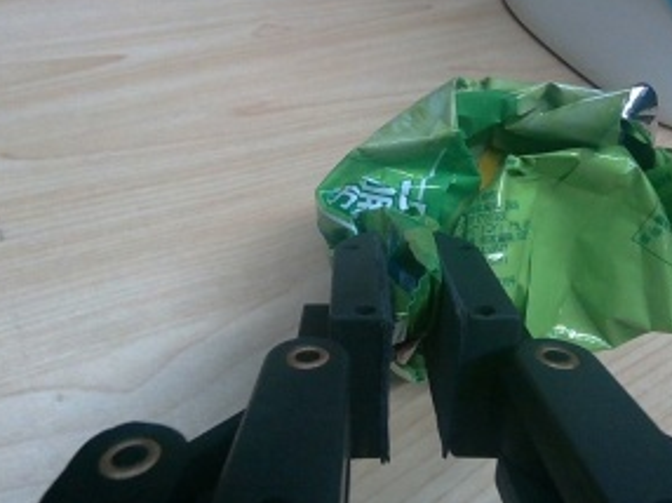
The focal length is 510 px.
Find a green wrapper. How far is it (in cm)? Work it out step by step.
Pixel: (630, 231)
Opposite edges: (550, 83), (595, 348)
Apparent span = √((595 - 550)² + (348 - 83)²) = 269 px
Physical span ≈ 6.8 cm
Depth = focal length · physical span / apparent span = 510 · 6.8 / 269 = 12.9 cm
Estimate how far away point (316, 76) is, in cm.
24.8
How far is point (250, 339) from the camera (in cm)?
16.3
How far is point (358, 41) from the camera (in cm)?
27.0
